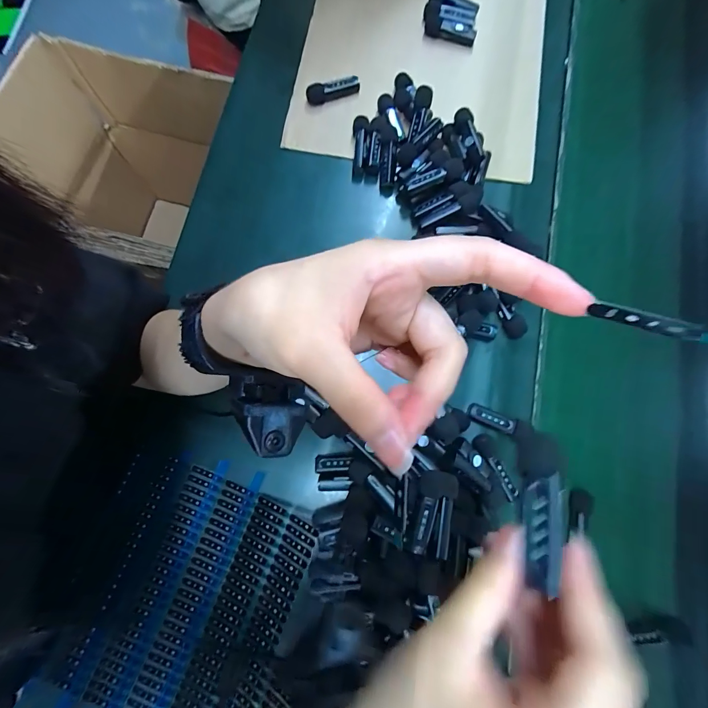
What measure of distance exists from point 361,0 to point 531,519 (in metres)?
0.73

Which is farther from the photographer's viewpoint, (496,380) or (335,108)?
(335,108)

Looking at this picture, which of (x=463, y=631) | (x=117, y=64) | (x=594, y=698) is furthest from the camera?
(x=117, y=64)

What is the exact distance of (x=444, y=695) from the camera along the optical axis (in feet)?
0.36

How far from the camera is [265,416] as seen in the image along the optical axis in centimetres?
17.7

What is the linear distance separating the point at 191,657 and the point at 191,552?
8.3cm

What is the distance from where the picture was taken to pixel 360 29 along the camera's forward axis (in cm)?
57.7

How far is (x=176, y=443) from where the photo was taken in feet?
1.12

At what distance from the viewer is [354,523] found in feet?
0.95

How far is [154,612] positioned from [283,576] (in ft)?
0.41

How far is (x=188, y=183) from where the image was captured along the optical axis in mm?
835

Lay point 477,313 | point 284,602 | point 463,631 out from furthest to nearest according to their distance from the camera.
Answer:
point 477,313 > point 284,602 > point 463,631

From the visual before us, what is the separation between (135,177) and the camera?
2.851 ft

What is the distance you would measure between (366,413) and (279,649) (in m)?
0.29

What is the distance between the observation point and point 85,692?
0.29 m

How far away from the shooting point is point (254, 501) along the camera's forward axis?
1.075ft

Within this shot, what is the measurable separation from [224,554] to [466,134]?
1.619 feet

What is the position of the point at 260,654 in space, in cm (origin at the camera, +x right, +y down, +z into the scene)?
(-7.8, 25.1, 29.0)

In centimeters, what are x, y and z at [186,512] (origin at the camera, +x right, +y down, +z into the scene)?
(-15.8, 14.9, 32.7)

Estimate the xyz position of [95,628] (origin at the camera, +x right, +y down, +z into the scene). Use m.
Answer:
(-0.228, 0.242, 0.307)

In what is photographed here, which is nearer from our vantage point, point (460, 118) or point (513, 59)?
point (460, 118)

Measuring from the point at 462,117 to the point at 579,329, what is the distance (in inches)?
26.77

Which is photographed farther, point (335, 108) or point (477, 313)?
point (335, 108)
